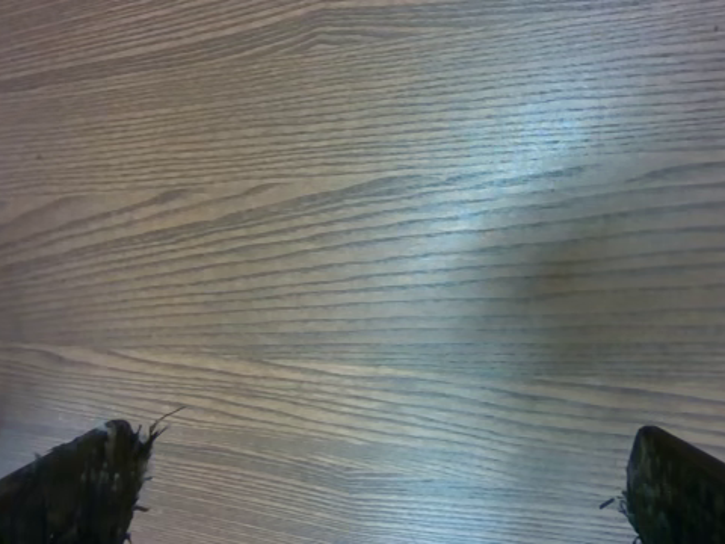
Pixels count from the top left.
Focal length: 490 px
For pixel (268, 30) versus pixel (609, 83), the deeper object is pixel (268, 30).
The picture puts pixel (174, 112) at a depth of 342 mm.
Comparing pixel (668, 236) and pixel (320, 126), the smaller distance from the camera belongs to pixel (668, 236).
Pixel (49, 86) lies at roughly 378 mm from the camera.
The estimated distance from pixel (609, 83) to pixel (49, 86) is 388 mm.
